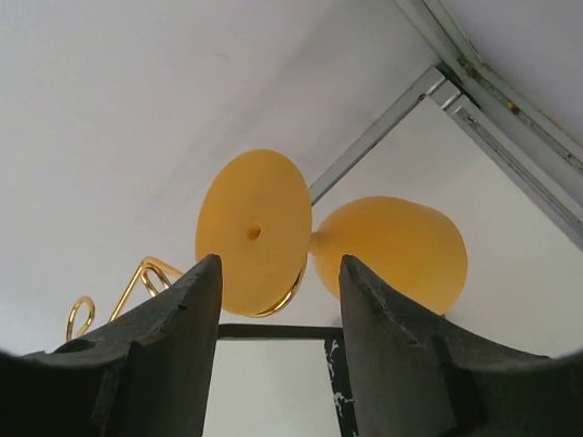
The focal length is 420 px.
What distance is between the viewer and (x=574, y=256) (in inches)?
14.38

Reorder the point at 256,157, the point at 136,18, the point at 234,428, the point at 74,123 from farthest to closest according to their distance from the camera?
the point at 234,428 > the point at 74,123 > the point at 136,18 > the point at 256,157

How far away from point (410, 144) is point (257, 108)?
182 mm

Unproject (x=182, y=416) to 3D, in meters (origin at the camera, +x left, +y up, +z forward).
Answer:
(0.023, -0.043, 0.090)

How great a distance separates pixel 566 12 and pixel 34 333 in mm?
687

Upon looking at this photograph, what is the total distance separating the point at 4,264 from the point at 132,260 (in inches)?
5.63

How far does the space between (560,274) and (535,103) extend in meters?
0.173

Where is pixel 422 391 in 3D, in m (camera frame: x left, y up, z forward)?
(-0.020, -0.026, 0.064)

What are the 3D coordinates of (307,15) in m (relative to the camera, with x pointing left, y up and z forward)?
(-0.015, 0.191, 0.394)

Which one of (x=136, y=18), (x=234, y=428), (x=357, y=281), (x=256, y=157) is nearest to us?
(x=357, y=281)

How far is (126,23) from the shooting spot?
33.4 centimetres

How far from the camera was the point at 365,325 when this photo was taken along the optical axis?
10.5cm

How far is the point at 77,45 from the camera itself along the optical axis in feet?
1.088

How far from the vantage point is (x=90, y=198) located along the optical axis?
1.484ft

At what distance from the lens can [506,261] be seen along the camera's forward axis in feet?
1.309

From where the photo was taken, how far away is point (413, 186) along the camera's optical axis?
479mm

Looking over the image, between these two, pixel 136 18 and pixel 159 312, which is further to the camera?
pixel 136 18

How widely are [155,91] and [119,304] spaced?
207 millimetres

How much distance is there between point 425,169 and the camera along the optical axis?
474 mm

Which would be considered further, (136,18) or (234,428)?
(234,428)

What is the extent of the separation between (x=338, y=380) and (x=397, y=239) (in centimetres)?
27.8

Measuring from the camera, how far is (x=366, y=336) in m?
0.104

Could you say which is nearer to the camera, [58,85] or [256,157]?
[256,157]
